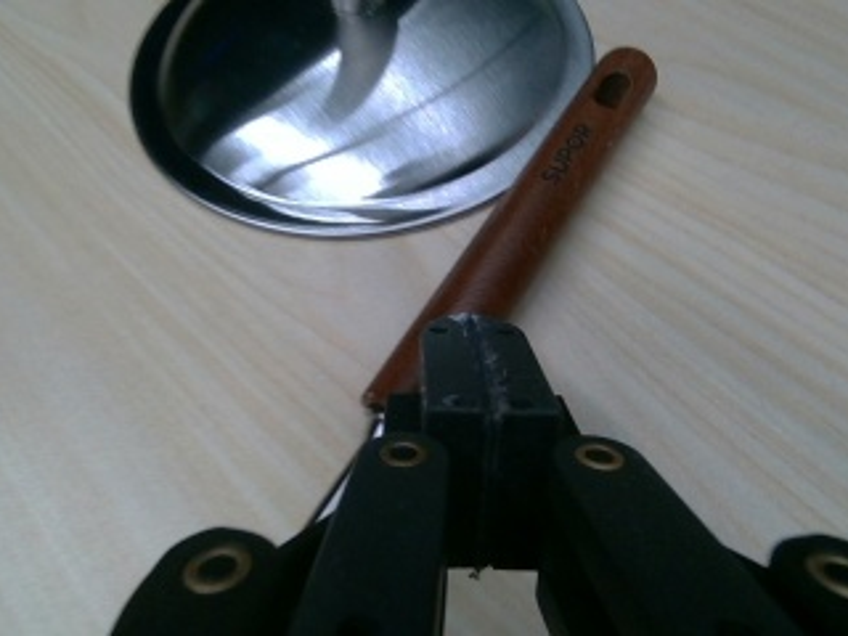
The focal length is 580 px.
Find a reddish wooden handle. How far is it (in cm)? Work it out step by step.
Location: (539, 200)
Edge pixels: (490, 218), (544, 256)
Size in pixels = √((544 − 490)² + (256 − 218)²) = 66 px
Physical size ≈ 1.6 cm
Depth = focal length × physical size ÷ size in pixels = 580 × 1.6 ÷ 66 = 14.1 cm
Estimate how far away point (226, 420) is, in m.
0.132
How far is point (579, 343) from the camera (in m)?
0.136
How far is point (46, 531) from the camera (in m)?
0.124
